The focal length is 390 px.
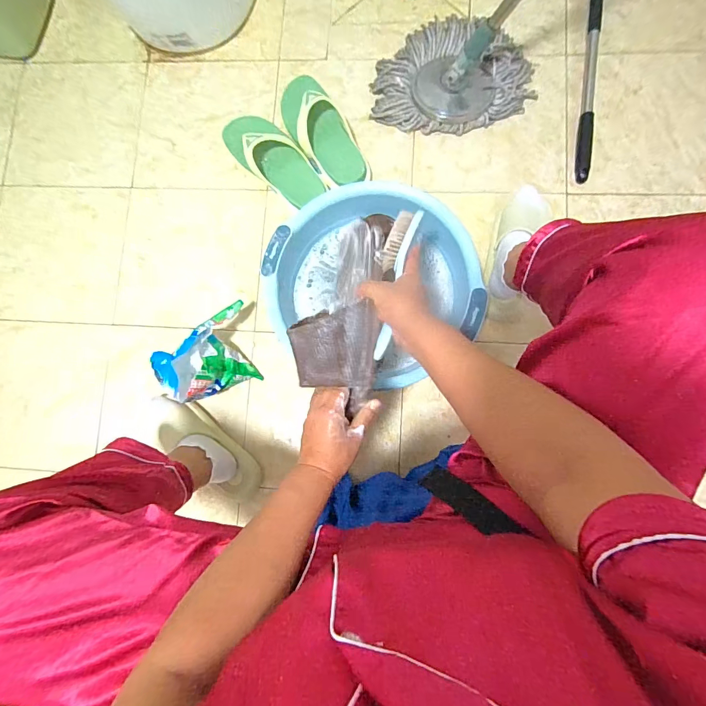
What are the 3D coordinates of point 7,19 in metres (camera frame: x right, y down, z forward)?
(-0.752, -0.725, 0.841)

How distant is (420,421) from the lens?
763mm

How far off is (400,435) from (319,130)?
63.8 centimetres

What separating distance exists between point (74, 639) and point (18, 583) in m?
0.063

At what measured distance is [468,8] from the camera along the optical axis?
84.5 centimetres

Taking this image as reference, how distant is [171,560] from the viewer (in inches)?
14.63

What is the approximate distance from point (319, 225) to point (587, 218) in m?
0.538

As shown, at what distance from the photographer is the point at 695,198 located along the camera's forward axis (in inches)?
30.36

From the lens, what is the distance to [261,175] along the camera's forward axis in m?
0.805

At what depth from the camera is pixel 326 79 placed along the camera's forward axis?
0.866 m

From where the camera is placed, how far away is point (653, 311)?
0.989 ft

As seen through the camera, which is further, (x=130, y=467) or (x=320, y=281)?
(x=320, y=281)

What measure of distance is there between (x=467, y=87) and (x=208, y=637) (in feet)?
3.141

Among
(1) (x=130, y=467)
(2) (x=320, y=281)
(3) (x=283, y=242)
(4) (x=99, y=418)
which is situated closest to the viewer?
(1) (x=130, y=467)

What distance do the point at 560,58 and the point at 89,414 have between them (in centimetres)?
125.9

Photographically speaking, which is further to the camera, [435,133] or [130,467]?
[435,133]

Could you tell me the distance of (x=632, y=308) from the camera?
315 millimetres

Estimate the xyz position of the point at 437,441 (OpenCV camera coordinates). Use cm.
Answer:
(16.5, 17.3, 75.0)

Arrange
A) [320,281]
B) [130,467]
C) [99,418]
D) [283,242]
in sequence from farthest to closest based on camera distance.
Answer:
[99,418], [320,281], [283,242], [130,467]

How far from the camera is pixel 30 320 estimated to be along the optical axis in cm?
89.4

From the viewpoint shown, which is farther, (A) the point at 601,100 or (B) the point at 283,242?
(A) the point at 601,100

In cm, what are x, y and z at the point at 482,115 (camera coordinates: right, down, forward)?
(26.6, -48.9, 79.5)

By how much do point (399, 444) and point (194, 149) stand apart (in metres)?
0.785
